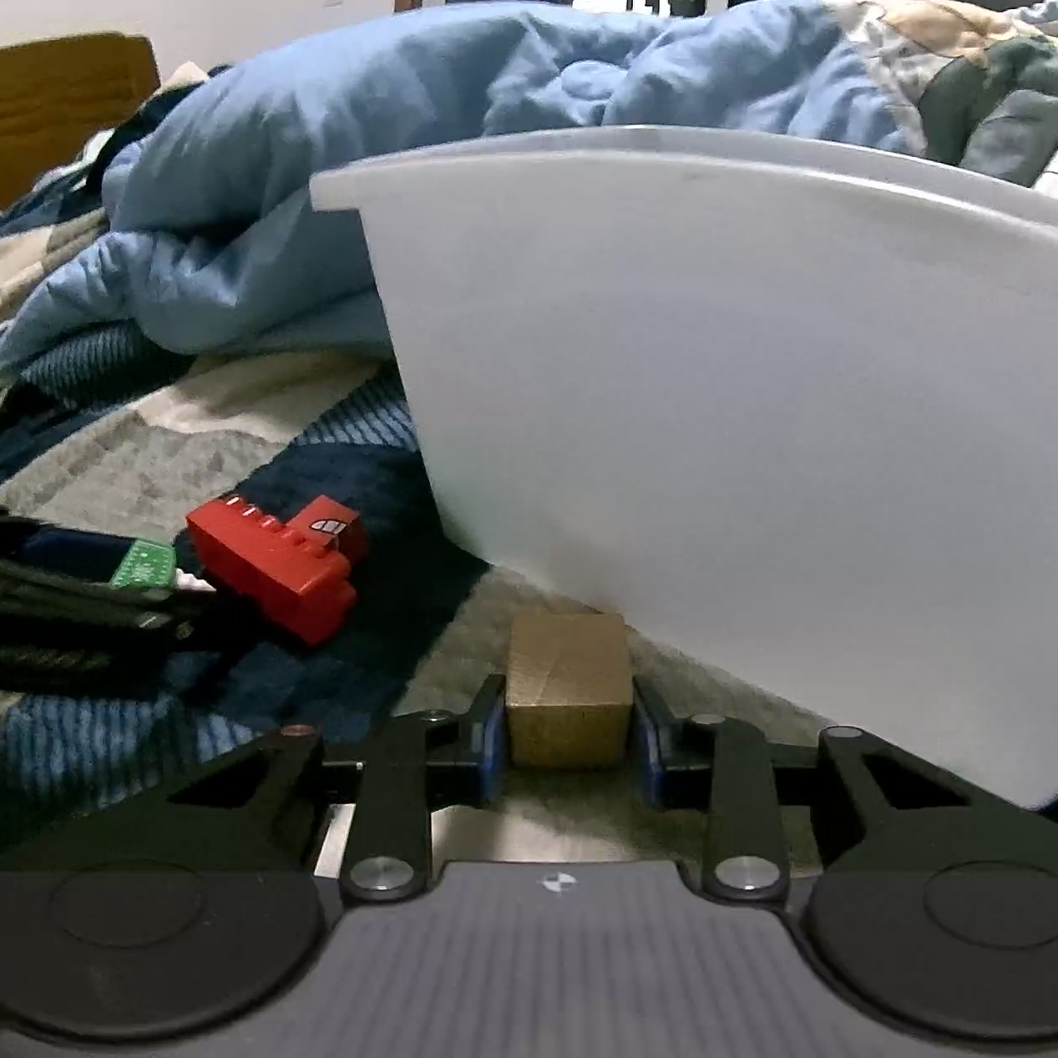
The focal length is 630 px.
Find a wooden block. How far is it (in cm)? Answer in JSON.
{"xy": [569, 667], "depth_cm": 13.1}
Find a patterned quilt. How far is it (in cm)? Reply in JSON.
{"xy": [109, 433], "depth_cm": 29.0}
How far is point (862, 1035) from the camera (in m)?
0.034
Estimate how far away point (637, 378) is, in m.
0.129
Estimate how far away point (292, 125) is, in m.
0.229
